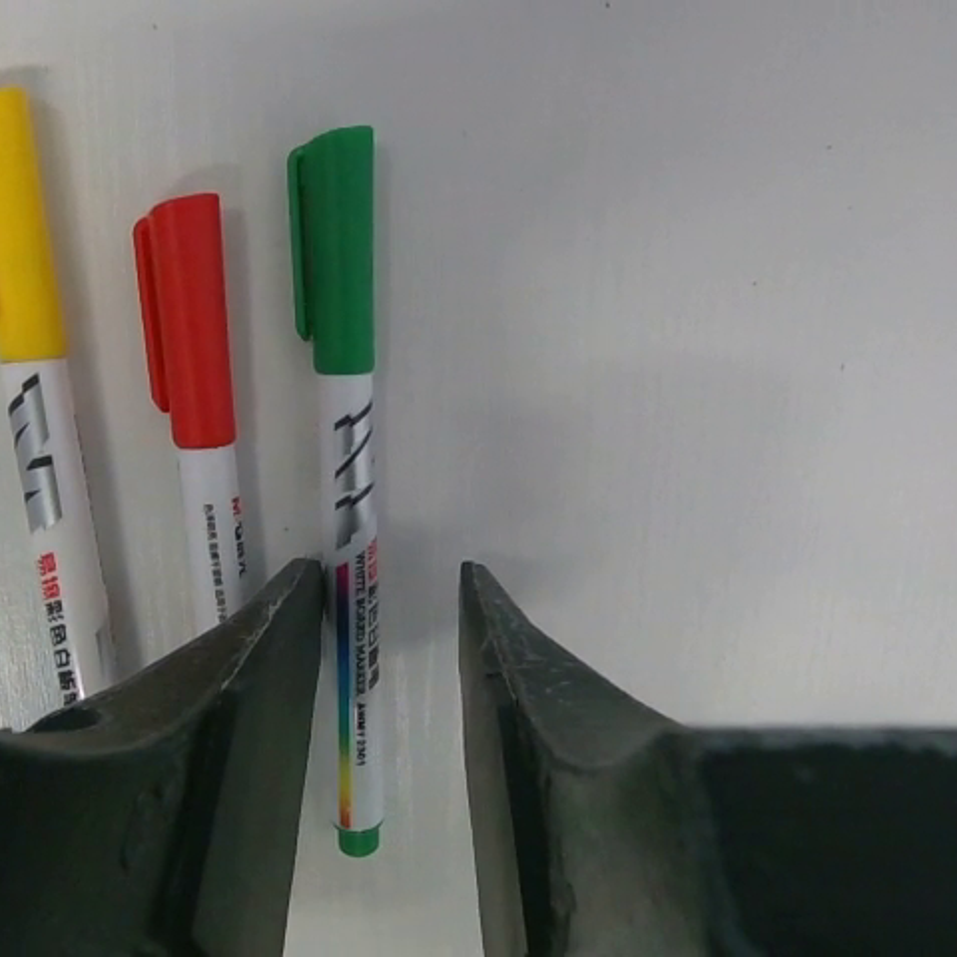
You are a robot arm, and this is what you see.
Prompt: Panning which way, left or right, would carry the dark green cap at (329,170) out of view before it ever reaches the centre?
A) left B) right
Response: B

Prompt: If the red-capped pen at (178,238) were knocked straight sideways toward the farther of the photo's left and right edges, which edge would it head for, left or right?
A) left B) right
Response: B

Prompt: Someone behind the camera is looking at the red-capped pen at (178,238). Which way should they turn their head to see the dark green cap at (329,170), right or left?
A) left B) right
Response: B

